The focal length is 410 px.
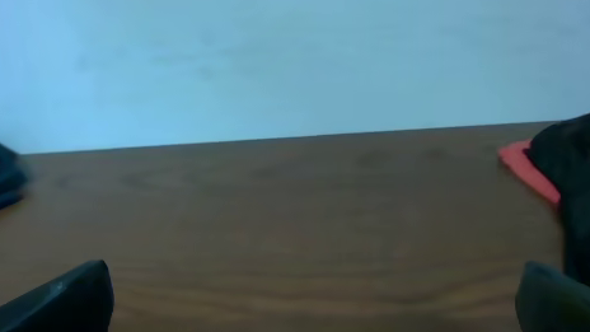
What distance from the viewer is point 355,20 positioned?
54.0 centimetres

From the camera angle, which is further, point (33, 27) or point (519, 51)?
point (33, 27)

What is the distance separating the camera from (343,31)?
0.55 m

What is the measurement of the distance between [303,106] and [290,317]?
1.123 feet

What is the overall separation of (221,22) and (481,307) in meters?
0.47

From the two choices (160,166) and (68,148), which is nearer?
(160,166)

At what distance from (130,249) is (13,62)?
16.24 inches

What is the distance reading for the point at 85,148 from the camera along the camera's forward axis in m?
0.70

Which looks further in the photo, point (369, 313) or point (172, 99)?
point (172, 99)

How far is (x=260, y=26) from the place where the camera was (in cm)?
56.2

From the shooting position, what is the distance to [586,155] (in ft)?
1.46

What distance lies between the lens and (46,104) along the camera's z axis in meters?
0.67

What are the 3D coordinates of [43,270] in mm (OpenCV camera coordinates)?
(-254, 105, 433)

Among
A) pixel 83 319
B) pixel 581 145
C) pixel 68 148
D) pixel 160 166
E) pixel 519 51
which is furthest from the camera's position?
pixel 68 148

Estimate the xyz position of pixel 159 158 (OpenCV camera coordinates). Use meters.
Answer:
(-0.204, -0.012, 0.632)

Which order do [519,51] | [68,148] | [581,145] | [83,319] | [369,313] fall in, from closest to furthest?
[83,319] < [369,313] < [581,145] < [519,51] < [68,148]

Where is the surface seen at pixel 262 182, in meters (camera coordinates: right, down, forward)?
(-0.040, 0.020, 0.530)

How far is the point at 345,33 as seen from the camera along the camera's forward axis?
0.55 meters

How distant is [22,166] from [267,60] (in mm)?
436

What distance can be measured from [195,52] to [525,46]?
1.488 feet

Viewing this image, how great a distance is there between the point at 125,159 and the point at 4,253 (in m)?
0.21

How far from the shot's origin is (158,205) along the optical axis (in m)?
0.52

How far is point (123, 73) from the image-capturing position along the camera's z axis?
62.5cm
